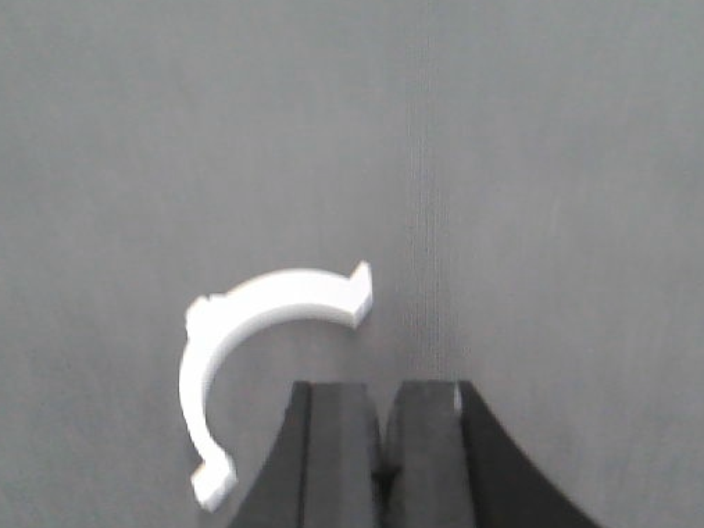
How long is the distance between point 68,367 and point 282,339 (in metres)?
0.122

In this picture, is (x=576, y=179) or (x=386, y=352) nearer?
(x=386, y=352)

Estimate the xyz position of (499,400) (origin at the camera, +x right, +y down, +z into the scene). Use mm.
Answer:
(81, 75, 376)

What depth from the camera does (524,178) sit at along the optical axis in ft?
1.467

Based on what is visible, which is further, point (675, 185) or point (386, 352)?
point (675, 185)

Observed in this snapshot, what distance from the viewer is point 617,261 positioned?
0.413 metres

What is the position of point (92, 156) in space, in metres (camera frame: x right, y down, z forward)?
(-0.176, -0.074, 0.476)

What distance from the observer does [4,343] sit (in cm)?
41.4

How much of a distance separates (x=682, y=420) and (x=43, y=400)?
0.349m

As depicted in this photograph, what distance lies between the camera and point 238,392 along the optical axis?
0.390 metres

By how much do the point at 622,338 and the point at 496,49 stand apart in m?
0.238

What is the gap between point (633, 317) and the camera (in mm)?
394

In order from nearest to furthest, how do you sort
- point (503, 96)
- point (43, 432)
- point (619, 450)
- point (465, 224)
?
1. point (619, 450)
2. point (43, 432)
3. point (465, 224)
4. point (503, 96)

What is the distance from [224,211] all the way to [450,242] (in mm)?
148

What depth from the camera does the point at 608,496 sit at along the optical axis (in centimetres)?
34.6

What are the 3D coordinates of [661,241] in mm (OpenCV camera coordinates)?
(191, -14, 417)

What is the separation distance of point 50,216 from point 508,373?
305 millimetres

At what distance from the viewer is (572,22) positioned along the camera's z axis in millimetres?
512

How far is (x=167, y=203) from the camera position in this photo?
0.455m

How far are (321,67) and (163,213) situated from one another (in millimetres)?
160

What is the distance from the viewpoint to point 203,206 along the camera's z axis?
0.452 m

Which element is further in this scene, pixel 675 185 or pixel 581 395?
pixel 675 185

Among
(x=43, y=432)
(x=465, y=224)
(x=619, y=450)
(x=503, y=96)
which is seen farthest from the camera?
(x=503, y=96)
